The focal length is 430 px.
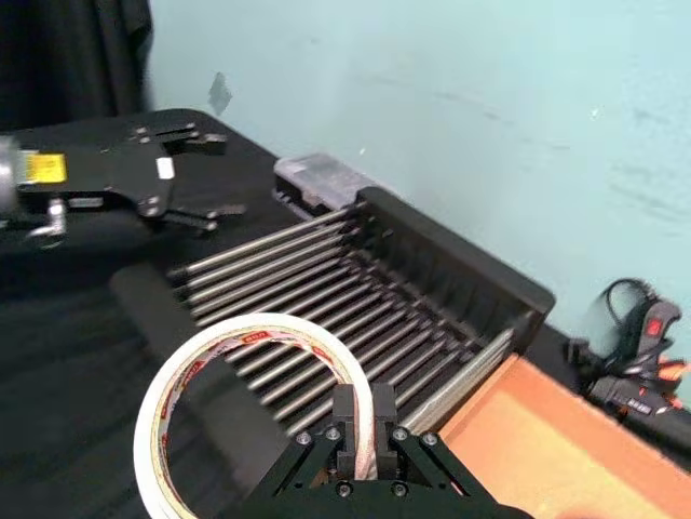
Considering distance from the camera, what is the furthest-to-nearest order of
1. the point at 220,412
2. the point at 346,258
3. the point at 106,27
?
the point at 106,27, the point at 346,258, the point at 220,412

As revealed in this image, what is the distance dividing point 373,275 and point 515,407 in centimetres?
18.5

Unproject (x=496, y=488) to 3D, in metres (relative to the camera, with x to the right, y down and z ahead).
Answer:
(0.105, 0.158, 0.299)

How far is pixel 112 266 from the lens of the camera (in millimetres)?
429

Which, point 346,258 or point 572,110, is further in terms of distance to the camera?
point 346,258

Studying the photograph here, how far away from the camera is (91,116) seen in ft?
2.884

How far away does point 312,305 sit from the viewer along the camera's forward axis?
0.410 m

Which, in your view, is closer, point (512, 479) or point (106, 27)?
point (512, 479)

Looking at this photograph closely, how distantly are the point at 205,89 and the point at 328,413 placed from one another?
693 mm

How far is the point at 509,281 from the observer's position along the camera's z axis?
1.156 feet

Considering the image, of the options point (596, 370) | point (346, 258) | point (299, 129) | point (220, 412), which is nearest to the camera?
point (220, 412)

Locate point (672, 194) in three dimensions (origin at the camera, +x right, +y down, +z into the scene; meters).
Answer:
(0.257, -0.057, 0.334)

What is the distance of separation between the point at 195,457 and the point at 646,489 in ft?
1.057

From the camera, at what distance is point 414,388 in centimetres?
34.5

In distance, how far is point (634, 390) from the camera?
349 mm

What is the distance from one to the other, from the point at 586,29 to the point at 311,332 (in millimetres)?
338

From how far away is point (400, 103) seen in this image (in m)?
0.493

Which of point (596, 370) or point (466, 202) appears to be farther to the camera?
point (466, 202)

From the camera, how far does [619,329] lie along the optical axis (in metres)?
0.399

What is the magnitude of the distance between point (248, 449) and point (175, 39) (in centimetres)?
84.9

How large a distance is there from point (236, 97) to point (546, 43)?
1.708ft

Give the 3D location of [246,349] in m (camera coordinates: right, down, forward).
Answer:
(-0.084, 0.069, 0.352)

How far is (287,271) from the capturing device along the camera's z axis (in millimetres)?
415
